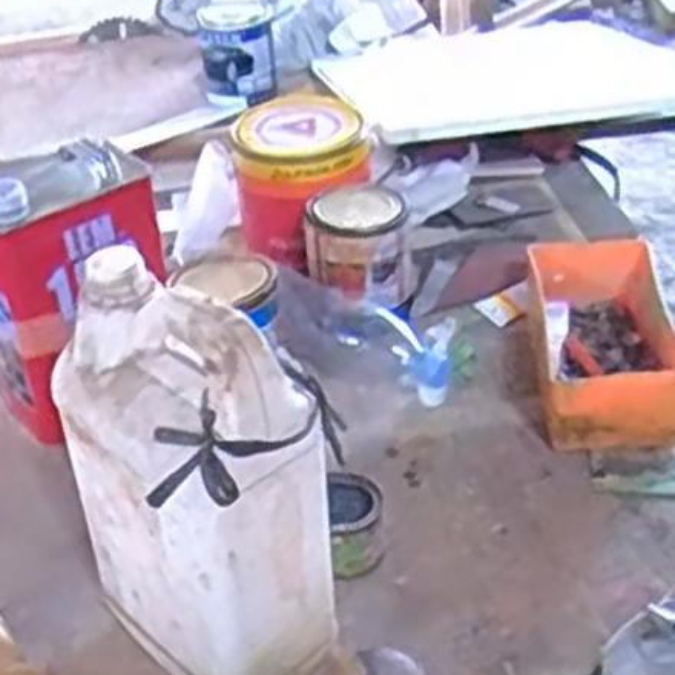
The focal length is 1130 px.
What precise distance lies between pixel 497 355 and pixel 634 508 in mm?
246

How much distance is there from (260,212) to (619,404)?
456 millimetres

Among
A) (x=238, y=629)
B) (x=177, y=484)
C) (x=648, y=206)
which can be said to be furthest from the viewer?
(x=648, y=206)

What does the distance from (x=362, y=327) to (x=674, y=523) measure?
0.36 m

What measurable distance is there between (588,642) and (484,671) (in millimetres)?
83

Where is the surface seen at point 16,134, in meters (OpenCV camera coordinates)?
(-0.477, -0.302, 1.676)

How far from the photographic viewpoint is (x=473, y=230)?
1.35 meters

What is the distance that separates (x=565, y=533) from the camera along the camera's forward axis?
3.107 ft

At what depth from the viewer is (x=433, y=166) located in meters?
1.39

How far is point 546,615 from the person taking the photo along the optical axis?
0.88 metres

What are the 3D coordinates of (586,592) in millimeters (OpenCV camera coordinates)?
(195, 201, 891)

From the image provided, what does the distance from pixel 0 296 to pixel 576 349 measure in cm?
56.3

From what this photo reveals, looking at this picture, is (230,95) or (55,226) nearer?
(55,226)

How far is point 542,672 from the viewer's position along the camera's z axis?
32.77 inches

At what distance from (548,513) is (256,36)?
929 mm

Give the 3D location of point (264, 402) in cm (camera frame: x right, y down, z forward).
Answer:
(-4.3, 3.8, 65.8)

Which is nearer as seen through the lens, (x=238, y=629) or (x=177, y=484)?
(x=177, y=484)

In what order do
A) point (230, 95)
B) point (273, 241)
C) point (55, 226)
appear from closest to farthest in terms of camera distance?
1. point (55, 226)
2. point (273, 241)
3. point (230, 95)

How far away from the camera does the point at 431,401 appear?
42.94 inches

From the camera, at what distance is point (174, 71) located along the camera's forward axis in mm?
1854

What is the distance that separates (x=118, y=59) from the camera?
6.205 feet

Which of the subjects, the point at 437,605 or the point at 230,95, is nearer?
the point at 437,605

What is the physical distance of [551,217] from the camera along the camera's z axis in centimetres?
139.7
